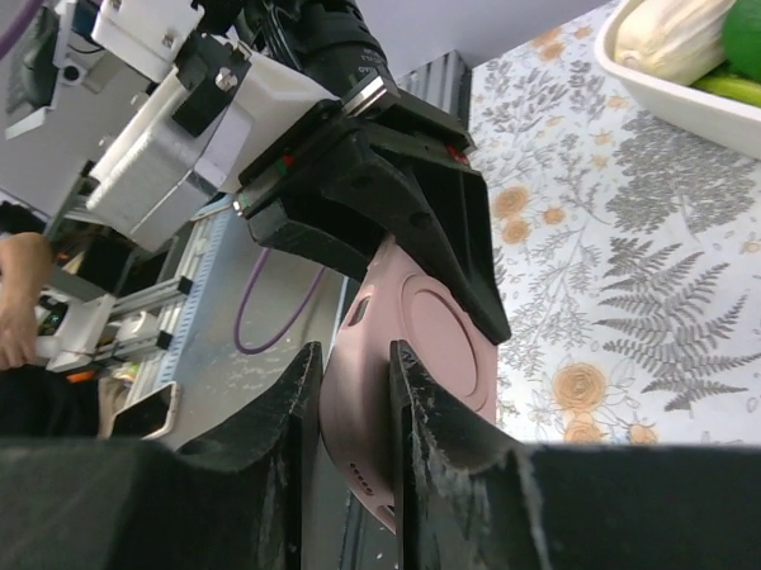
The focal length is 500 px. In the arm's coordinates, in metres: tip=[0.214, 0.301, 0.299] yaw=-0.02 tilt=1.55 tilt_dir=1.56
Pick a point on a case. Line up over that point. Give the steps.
Case: pixel (358, 416)
Going straight down, the gripper lands at: (354, 352)
Error right in the image: about 0.001 m
Error up in the image: about -0.021 m
Image right, in the arm's axes = (cos(yaw), sin(yaw)) = (cos(-0.02), sin(-0.02)) = (1.000, -0.020)
Image up, in the arm's axes = (-sin(yaw), cos(yaw)) = (0.020, 1.000)
Move = error right * image right + error up * image up = 0.001 * (1.000, -0.020) + (-0.021) * (0.020, 1.000) = (0.001, -0.021) m
New position = tip + move = (0.214, 0.301) + (0.001, -0.021) = (0.215, 0.280) m
Length of the move = sqrt(0.001^2 + (-0.021)^2) = 0.021 m
Already lined up (within 0.02 m)? 0.021 >= 0.02, so no
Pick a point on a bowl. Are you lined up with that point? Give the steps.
Bowl: pixel (672, 81)
Going straight down, the gripper lands at: (354, 352)
Error right in the image: about 0.165 m
Error up in the image: about 0.301 m
Image right, in the arm's axes = (cos(yaw), sin(yaw)) = (cos(-0.02), sin(-0.02)) = (1.000, -0.020)
Image up, in the arm's axes = (-sin(yaw), cos(yaw)) = (0.020, 1.000)
Move = error right * image right + error up * image up = 0.165 * (1.000, -0.020) + 0.301 * (0.020, 1.000) = (0.171, 0.298) m
New position = tip + move = (0.214, 0.301) + (0.171, 0.298) = (0.385, 0.599) m
Length of the move = sqrt(0.171^2 + 0.298^2) = 0.344 m
Lined up (within 0.02 m)? 0.344 >= 0.02, so no
